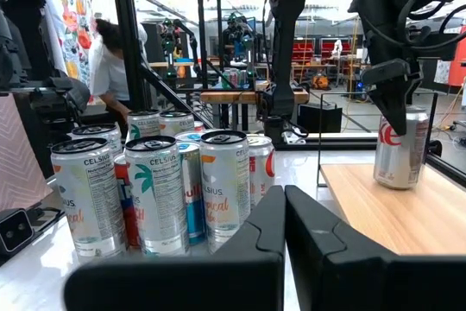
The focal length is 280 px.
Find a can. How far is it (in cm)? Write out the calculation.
Location: (224, 145)
Edges: (203, 192), (249, 190)
Size in the image = sqrt((249 - 203)^2 + (192 - 190)^2) = 46 px
True size: about 5.6 cm
Depth = focal length * true size / size in the image = 280 * 5.6 / 46 = 34.1 cm
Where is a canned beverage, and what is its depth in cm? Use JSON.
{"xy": [400, 149], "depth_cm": 41.9}
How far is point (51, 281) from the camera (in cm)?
31.5
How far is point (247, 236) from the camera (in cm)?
6.7
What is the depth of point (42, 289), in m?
0.302
